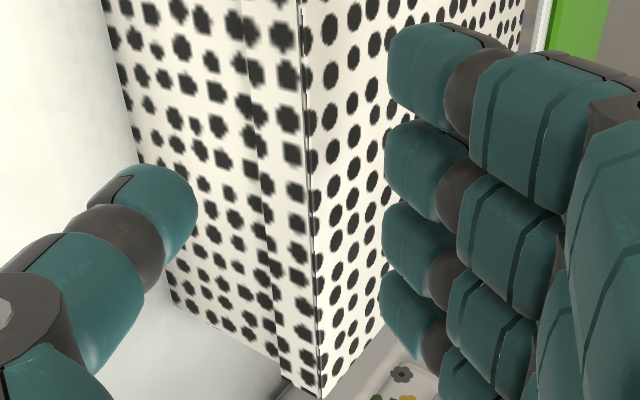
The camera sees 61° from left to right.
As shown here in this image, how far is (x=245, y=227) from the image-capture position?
26.6 centimetres

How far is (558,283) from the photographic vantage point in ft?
0.329

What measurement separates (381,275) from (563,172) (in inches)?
8.34

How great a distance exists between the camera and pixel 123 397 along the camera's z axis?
33.6cm

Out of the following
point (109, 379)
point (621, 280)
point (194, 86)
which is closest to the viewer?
point (621, 280)

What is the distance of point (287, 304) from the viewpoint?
26.7 centimetres

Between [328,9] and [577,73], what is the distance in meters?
0.109

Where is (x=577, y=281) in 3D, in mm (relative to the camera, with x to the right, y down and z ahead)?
(38, 12, 80)

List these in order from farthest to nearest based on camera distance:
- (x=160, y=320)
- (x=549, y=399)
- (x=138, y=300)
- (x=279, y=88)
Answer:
(x=160, y=320) > (x=279, y=88) > (x=138, y=300) > (x=549, y=399)

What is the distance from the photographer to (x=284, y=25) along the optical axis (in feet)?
0.624

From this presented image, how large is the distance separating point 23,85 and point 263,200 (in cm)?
11.3

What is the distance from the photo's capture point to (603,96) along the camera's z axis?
0.097 meters

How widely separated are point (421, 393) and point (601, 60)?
0.677 meters

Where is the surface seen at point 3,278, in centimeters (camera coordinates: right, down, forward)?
(-7.0, 1.7, 12.1)

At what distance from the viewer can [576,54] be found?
57.3 cm

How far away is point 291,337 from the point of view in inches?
10.97

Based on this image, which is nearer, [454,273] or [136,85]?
[454,273]

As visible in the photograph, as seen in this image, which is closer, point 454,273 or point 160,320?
point 454,273

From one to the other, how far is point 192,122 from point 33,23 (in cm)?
7.6

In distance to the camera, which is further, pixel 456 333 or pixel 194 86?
pixel 194 86

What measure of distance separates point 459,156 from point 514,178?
0.033m

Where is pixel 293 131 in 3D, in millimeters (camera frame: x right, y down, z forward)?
(-10, -26, 211)

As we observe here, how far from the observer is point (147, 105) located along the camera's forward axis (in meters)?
0.267
